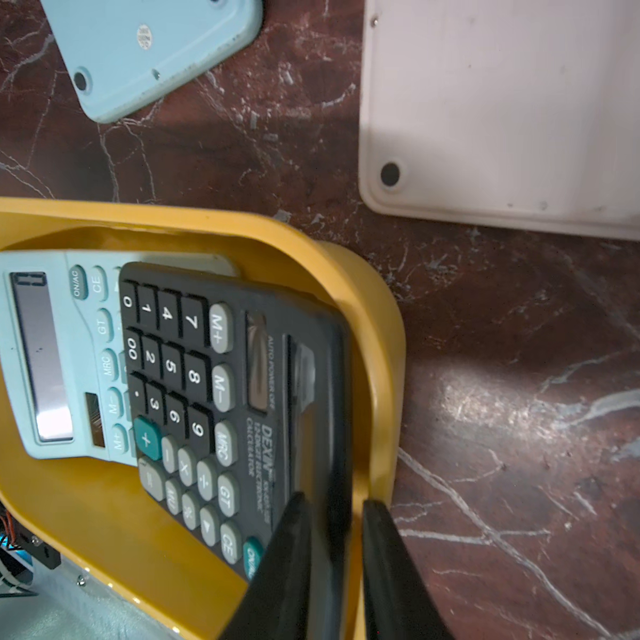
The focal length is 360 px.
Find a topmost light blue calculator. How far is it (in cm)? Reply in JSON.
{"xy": [53, 289], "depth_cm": 19.5}
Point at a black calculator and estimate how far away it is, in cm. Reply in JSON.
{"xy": [238, 350], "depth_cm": 12.3}
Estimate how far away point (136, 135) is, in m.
0.199
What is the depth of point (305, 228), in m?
0.166
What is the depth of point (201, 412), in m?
0.140
